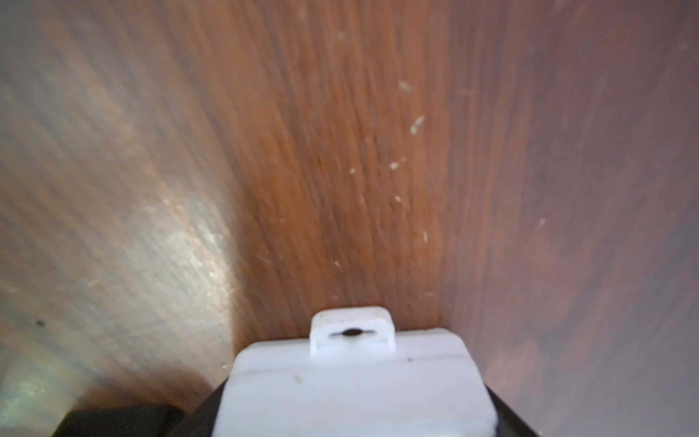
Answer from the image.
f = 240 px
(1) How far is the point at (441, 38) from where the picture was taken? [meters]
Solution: Approximately 0.044 m.
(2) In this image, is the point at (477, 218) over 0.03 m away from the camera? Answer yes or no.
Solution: yes
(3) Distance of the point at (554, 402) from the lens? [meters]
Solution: 0.132 m or so.
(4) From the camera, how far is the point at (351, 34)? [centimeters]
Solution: The point at (351, 34) sits about 4.3 cm away.
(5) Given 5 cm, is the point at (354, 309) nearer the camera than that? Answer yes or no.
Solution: no
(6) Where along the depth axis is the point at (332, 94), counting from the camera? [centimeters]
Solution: Roughly 4.8 cm from the viewpoint.
